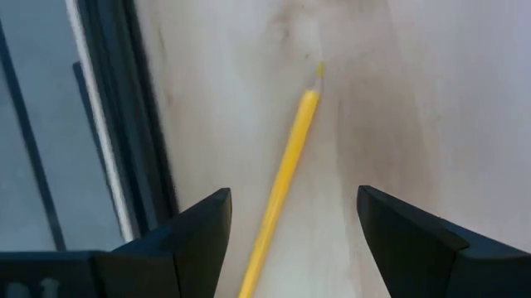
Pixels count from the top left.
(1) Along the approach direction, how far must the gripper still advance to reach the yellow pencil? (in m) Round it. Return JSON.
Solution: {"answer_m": 0.03}
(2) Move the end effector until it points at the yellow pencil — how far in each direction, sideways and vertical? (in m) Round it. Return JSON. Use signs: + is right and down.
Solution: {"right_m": 0.01, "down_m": -0.04}
